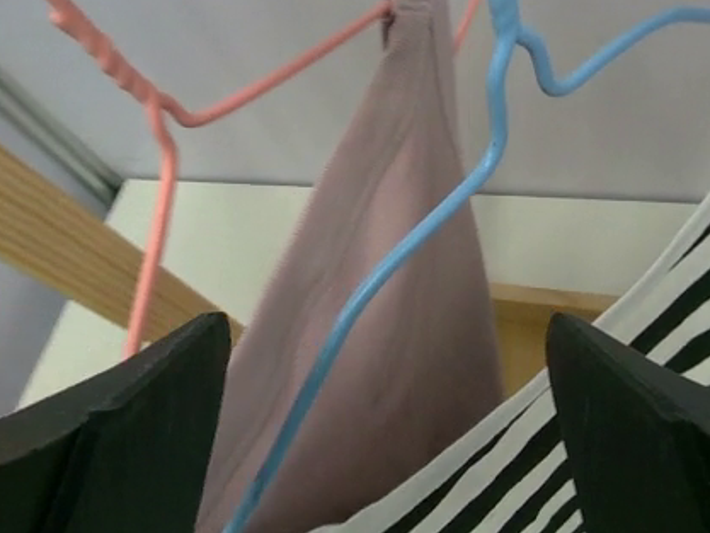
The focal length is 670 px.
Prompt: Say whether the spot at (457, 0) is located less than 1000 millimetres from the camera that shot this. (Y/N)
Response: Y.

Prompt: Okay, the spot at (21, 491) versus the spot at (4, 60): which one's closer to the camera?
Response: spot at (21, 491)

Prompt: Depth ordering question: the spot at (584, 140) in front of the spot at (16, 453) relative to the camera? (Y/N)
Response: N.

